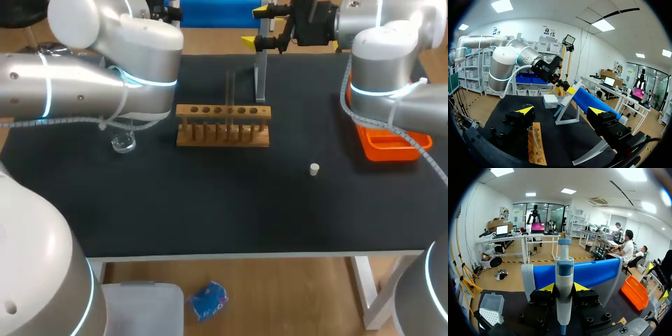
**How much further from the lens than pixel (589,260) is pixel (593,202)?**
101 centimetres.

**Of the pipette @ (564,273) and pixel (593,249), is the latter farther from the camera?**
Yes.

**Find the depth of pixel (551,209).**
471 centimetres.

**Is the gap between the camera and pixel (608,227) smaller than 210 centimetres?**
No.

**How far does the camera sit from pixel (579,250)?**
298 centimetres.

